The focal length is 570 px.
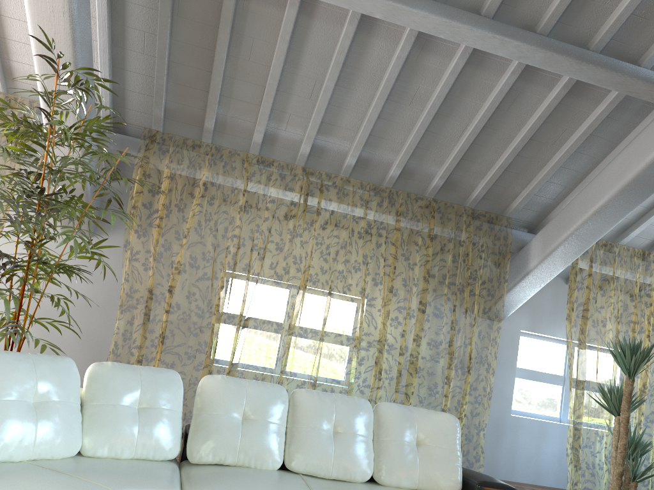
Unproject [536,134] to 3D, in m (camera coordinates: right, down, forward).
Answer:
(1.77, -0.94, 4.78)

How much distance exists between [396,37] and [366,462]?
2.91 m

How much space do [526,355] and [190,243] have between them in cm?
667

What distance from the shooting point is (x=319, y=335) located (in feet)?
34.5

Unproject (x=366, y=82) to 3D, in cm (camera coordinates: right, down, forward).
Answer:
(31, -128, 445)

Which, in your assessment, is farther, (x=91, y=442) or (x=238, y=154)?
(x=238, y=154)

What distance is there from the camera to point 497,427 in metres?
6.08

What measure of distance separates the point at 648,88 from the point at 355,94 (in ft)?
6.99

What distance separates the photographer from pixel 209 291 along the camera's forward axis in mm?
10676

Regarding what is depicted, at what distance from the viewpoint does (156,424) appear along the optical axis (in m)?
2.65

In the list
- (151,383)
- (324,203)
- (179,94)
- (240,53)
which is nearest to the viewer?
(151,383)

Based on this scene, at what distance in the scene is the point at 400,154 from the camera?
5020 mm

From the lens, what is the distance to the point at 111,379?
104 inches

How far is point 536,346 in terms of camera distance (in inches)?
256

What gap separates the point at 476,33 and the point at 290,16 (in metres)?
1.28

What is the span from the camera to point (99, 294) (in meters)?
5.35

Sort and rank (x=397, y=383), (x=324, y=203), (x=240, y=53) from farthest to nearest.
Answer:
(x=397, y=383)
(x=324, y=203)
(x=240, y=53)

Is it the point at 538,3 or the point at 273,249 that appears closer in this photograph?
the point at 538,3

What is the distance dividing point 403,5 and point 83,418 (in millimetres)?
3021

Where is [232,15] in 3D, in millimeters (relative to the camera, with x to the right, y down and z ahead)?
(-667, -1614, 3982)

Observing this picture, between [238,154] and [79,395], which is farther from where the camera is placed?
[238,154]

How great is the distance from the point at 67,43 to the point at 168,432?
8.40 feet

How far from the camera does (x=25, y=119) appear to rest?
3363 millimetres
